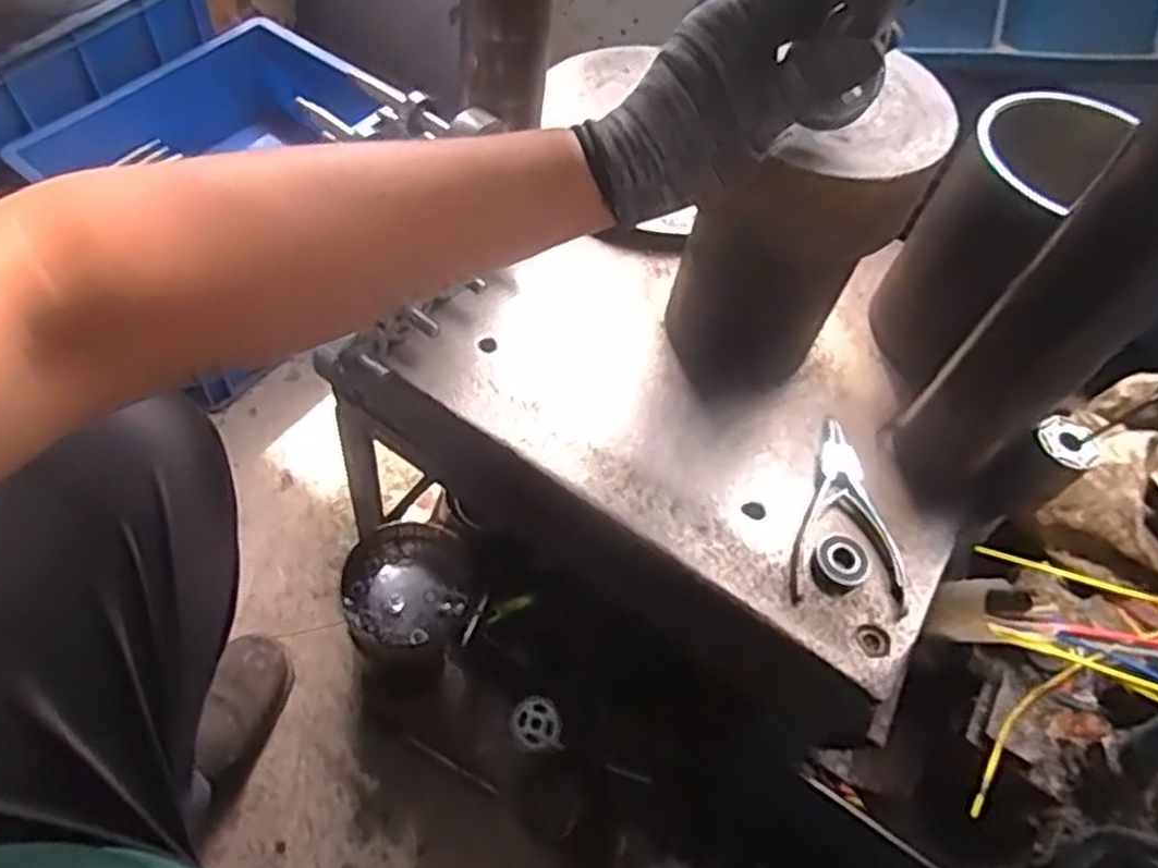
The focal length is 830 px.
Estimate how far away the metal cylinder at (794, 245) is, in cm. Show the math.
Edge pixels: (922, 64), (685, 375)
Physical size across the view ≈ 26.3 cm
Apparent size = √((922 - 685)² + (375 - 64)²) = 391 px
Depth = focal length × physical size / apparent size = 830 × 26.3 / 391 = 55.8 cm
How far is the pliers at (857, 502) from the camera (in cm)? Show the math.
Edge pixels: (825, 420), (801, 600)
Physical size across the view ≈ 12.1 cm
Apparent size = √((825 - 801)² + (600 - 420)²) = 182 px
Depth = focal length × physical size / apparent size = 830 × 12.1 / 182 = 55.2 cm
